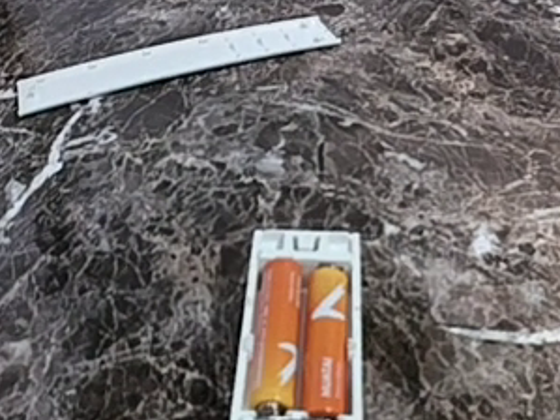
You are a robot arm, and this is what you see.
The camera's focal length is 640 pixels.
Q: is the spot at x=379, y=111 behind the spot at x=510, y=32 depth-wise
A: nope
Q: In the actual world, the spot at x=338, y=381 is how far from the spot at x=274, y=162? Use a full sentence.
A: The vector from the spot at x=338, y=381 to the spot at x=274, y=162 has a length of 0.110 metres.
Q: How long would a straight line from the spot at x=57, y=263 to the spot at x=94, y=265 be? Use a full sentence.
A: The spot at x=57, y=263 and the spot at x=94, y=265 sit about 0.013 metres from each other.
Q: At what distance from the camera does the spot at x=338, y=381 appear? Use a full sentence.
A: The depth of the spot at x=338, y=381 is 0.140 metres.
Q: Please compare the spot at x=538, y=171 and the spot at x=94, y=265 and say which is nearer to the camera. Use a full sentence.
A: Comparing the spot at x=538, y=171 with the spot at x=94, y=265, the nearer to the camera is the spot at x=94, y=265.
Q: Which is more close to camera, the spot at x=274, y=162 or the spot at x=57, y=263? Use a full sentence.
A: Of the spot at x=274, y=162 and the spot at x=57, y=263, nearest the camera position is the spot at x=57, y=263.
